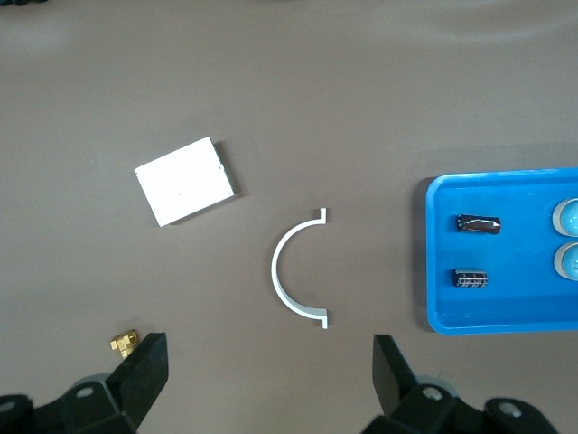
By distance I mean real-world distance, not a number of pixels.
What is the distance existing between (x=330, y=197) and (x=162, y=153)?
288 millimetres

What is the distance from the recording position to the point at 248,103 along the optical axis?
0.570m

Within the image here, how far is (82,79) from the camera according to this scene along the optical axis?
22.38 inches

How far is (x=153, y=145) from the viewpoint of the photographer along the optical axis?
578 millimetres

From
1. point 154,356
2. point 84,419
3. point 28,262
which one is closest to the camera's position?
point 84,419

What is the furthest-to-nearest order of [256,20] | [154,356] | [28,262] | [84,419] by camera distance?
[28,262], [256,20], [154,356], [84,419]

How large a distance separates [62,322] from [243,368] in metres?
0.326

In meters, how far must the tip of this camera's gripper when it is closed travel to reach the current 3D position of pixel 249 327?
0.462

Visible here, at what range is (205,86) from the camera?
0.568m

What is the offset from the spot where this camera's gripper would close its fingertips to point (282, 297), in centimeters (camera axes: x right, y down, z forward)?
(-0.6, 6.2, 41.0)

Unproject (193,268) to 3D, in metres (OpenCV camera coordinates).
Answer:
(-0.167, 0.082, 0.597)

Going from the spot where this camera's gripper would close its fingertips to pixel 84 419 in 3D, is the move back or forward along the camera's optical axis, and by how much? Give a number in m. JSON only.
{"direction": "back", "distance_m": 0.075}

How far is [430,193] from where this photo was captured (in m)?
0.549

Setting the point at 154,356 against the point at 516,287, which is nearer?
the point at 154,356

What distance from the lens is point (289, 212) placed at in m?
0.587

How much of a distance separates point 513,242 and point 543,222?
0.059 metres

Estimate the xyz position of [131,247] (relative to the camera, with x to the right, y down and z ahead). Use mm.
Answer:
(-273, 45, 594)

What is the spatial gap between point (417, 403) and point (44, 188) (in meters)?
0.673

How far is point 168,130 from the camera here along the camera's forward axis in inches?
22.65

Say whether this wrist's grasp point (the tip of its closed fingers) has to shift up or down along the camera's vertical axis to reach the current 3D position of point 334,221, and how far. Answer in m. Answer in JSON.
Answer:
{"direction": "up", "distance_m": 0.062}

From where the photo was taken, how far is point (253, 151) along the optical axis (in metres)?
0.578

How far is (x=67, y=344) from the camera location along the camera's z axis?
0.611 m

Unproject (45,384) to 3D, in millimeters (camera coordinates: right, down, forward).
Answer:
(-438, 291, 618)

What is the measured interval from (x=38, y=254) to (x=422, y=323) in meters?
0.671

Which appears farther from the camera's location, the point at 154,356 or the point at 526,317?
the point at 526,317

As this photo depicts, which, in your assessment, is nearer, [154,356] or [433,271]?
[154,356]

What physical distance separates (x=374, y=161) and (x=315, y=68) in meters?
0.178
